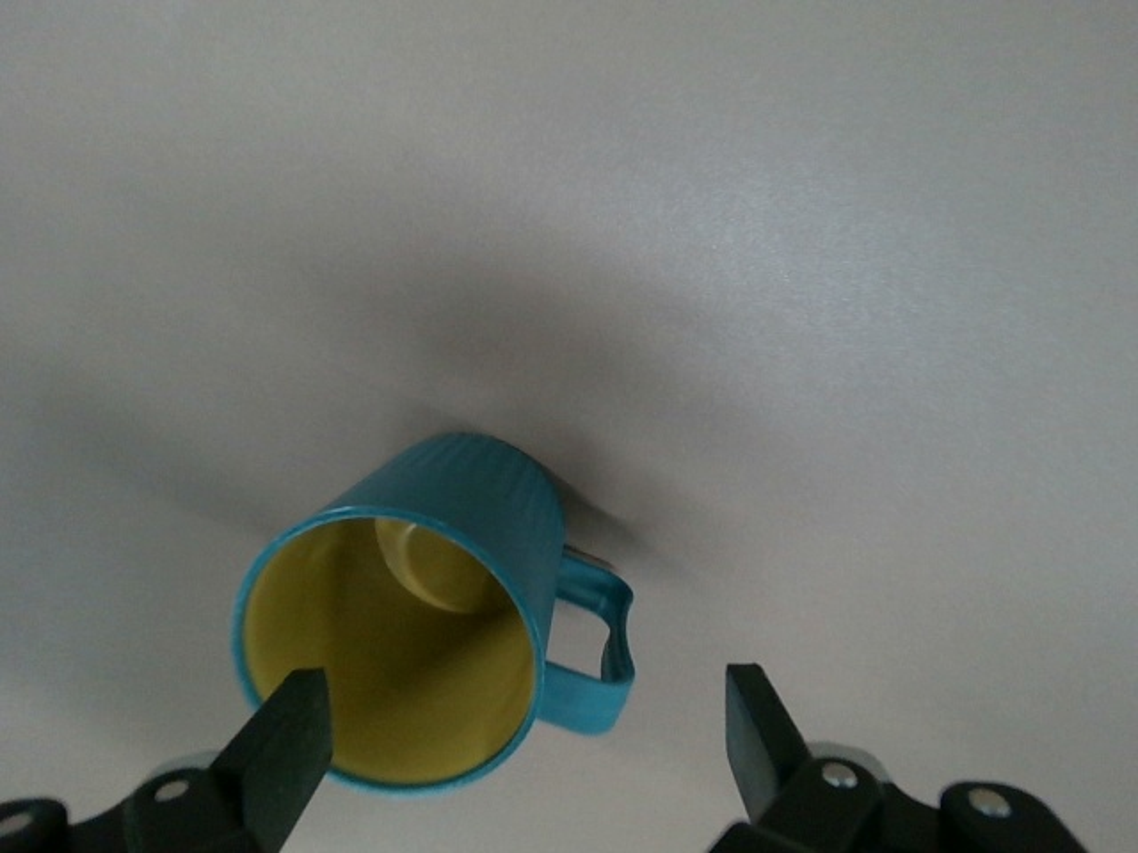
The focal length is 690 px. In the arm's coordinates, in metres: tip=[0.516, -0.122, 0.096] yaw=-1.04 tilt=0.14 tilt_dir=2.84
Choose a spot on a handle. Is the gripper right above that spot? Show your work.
Handle: at (582, 702)
Where the gripper would land: (533, 659)
Offset right in the picture ~ 0.010 m
Offset up in the picture ~ -0.026 m
Picture right, in the arm's axes = (cos(yaw), sin(yaw)) = (cos(-1.04), sin(-1.04)) = (0.506, -0.862)
Picture up, in the arm's axes = (-sin(yaw), cos(yaw)) = (0.862, 0.506)
Move = offset right * picture right + offset up * picture up = 0.010 * (0.506, -0.862) + (-0.026) * (0.862, 0.506) = (-0.017, -0.022) m
Goal = tip + move = (0.516, -0.122) + (-0.017, -0.022) = (0.499, -0.144) m
Length of the move = sqrt((-0.017)**2 + (-0.022)**2) = 0.028 m
Lined up (within 0.02 m)? 0.028 >= 0.02, so no
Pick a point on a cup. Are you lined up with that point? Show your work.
Cup: at (416, 587)
Where the gripper would land: (533, 659)
Offset right in the picture ~ -0.058 m
Offset up in the picture ~ -0.023 m (as if seen from straight overhead; perspective puts the point's pixel above the landing spot)
Picture right, in the arm's axes = (cos(yaw), sin(yaw)) = (cos(-1.04), sin(-1.04)) = (0.506, -0.862)
Picture up, in the arm's axes = (-sin(yaw), cos(yaw)) = (0.862, 0.506)
Move = offset right * picture right + offset up * picture up = -0.058 * (0.506, -0.862) + (-0.023) * (0.862, 0.506) = (-0.049, 0.038) m
Goal = tip + move = (0.516, -0.122) + (-0.049, 0.038) = (0.467, -0.084) m
Length of the move = sqrt((-0.049)**2 + 0.038**2) = 0.062 m
Lined up (within 0.02 m)? 0.062 >= 0.02, so no
